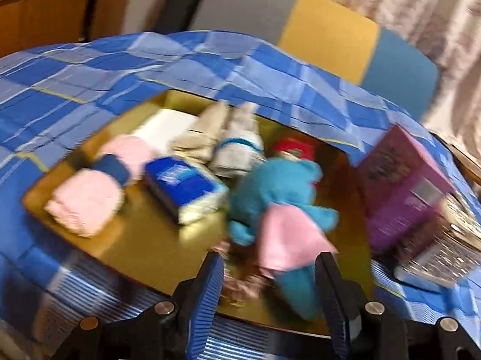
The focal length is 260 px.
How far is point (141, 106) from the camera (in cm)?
28.0
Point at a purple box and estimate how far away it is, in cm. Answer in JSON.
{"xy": [402, 185], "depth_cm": 22.8}
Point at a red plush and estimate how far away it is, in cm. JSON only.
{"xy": [294, 147], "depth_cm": 34.6}
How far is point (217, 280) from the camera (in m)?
0.102
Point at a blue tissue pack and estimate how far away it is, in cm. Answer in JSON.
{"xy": [183, 189], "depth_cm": 22.2}
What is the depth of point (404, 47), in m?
0.942
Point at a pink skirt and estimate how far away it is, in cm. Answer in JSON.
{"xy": [290, 242], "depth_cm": 20.2}
